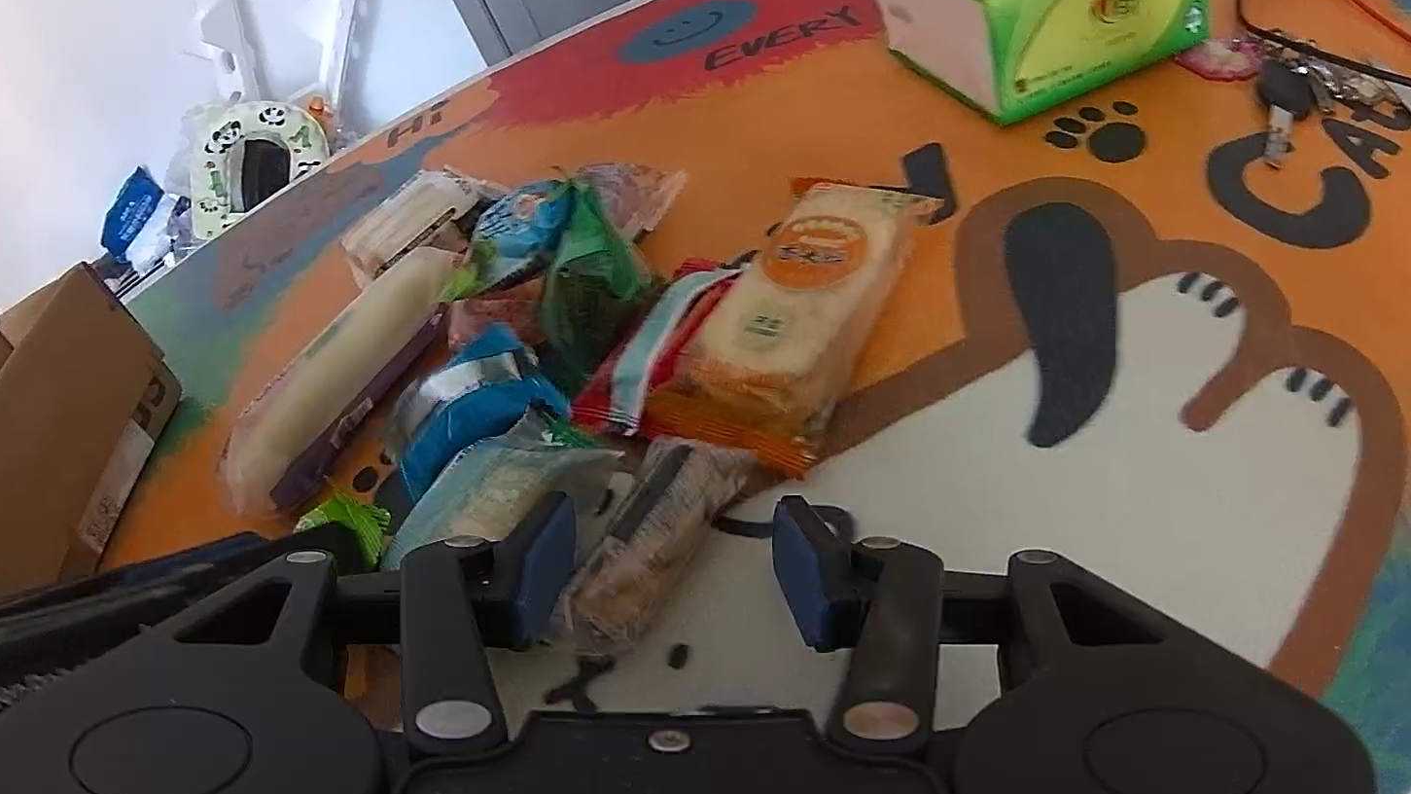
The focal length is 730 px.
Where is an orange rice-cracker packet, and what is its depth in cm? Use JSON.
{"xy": [764, 374], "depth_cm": 18.1}
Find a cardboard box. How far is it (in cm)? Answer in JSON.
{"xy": [73, 351], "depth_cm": 27.9}
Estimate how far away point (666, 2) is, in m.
0.516
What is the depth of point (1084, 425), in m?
0.159
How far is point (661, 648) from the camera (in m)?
0.161
